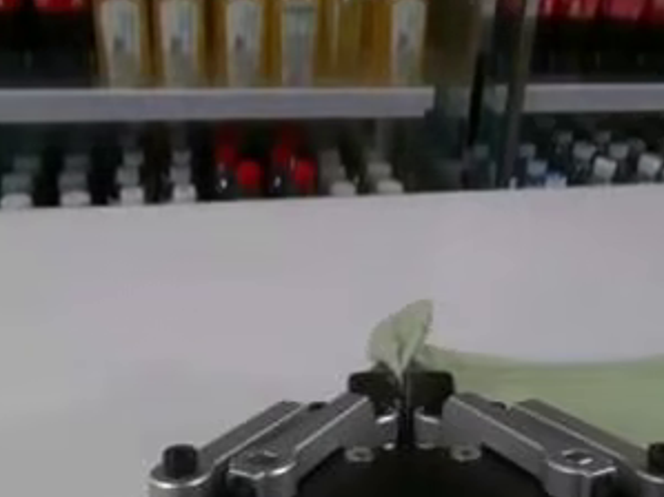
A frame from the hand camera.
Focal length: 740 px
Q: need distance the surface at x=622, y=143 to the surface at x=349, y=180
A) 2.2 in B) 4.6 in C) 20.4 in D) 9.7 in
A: C
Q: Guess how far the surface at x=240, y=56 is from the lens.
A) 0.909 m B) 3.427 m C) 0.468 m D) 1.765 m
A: A
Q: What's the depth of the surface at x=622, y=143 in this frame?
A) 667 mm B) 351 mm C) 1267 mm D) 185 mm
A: C
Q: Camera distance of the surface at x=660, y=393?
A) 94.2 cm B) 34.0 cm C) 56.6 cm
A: B
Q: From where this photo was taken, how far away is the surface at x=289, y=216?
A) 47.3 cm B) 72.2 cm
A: A
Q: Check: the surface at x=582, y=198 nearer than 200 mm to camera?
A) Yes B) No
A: B
